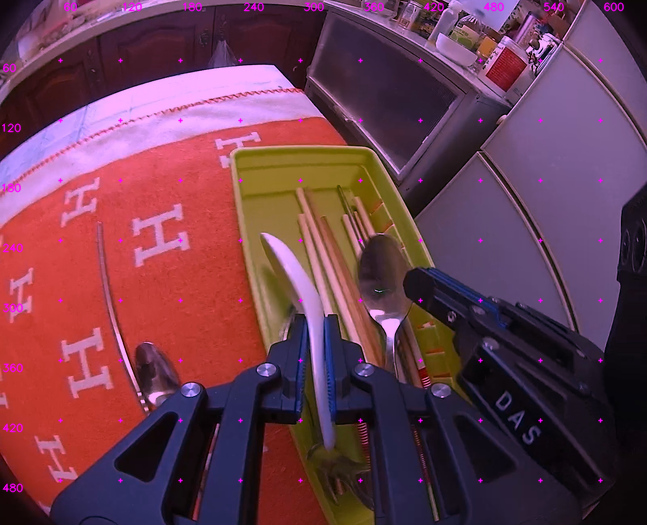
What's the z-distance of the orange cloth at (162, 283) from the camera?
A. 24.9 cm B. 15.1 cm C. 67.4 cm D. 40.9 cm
B. 15.1 cm

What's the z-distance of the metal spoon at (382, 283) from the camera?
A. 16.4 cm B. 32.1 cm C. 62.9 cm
A. 16.4 cm

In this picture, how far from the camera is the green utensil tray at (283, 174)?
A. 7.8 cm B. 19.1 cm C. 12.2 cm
B. 19.1 cm

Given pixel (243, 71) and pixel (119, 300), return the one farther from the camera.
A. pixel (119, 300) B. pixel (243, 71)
B. pixel (243, 71)

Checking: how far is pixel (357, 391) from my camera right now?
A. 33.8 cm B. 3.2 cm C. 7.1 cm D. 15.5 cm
C. 7.1 cm

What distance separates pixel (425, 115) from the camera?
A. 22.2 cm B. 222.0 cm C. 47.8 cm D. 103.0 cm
C. 47.8 cm

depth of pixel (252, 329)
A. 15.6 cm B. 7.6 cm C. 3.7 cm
A. 15.6 cm

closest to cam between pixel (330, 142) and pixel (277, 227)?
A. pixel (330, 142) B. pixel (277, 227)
B. pixel (277, 227)

